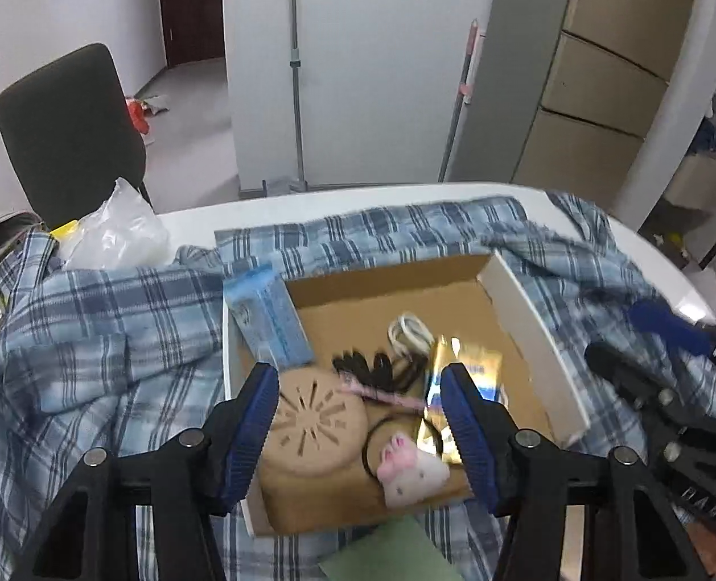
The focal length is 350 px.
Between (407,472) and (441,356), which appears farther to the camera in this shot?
(441,356)

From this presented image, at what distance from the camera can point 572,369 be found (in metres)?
0.28

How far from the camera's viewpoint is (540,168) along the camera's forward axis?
3.132ft

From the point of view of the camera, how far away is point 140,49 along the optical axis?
216.7 centimetres

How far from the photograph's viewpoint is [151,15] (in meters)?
2.16

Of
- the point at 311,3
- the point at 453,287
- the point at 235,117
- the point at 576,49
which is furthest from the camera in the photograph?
the point at 235,117

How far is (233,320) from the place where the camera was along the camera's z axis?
0.25m

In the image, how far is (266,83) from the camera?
107.1 centimetres

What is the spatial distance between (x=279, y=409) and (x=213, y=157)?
1.91 meters

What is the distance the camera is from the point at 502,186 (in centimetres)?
45.7

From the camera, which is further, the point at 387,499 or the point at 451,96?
the point at 451,96

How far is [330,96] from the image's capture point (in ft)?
3.77

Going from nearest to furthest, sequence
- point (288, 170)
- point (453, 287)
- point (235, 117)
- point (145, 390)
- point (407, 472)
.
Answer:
1. point (407, 472)
2. point (145, 390)
3. point (453, 287)
4. point (235, 117)
5. point (288, 170)

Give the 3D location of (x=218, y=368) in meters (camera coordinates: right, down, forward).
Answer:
(-0.111, 0.063, 0.258)

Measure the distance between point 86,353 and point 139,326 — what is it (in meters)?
0.05

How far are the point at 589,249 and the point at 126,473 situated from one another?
1.370 ft

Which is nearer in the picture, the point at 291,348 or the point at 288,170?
the point at 291,348

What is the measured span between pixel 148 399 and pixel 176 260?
0.425 ft

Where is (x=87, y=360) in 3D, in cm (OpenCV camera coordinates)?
(-20.1, 5.4, 19.9)

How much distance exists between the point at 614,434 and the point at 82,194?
1.14m

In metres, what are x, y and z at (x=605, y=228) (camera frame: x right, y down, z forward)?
(0.350, -0.085, 0.398)

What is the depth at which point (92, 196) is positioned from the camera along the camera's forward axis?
28.78 inches

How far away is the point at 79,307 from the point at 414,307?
28.1 centimetres
